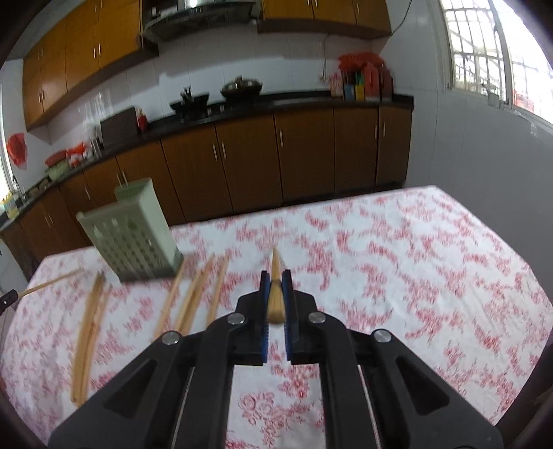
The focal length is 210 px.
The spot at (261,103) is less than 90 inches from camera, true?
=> yes
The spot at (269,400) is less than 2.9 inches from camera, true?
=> no
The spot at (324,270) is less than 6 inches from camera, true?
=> no
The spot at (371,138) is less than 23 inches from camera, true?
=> no
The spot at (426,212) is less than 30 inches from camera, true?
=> yes
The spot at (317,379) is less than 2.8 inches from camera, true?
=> no
